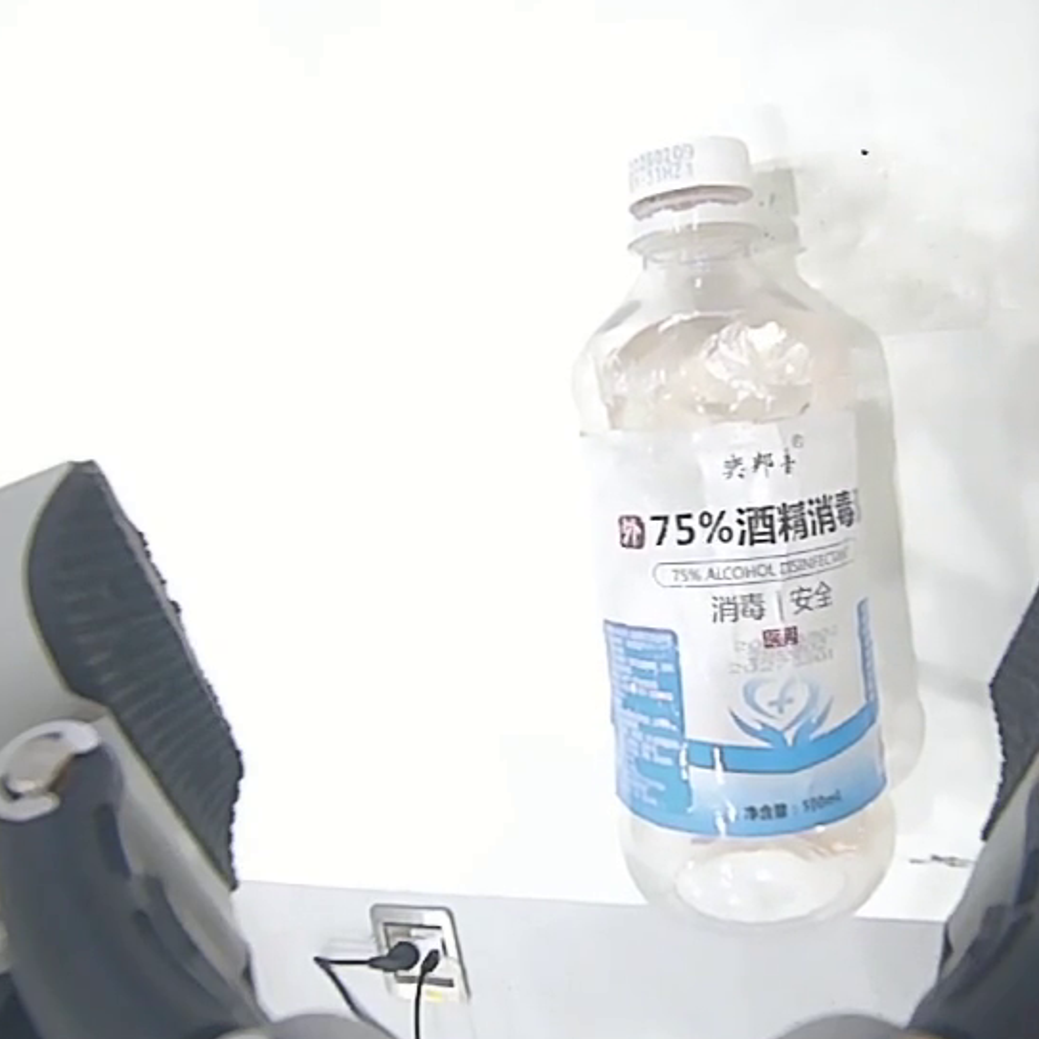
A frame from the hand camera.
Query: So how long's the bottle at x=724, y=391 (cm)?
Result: Approx. 17.4 cm.
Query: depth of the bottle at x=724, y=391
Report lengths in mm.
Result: Approx. 191 mm.
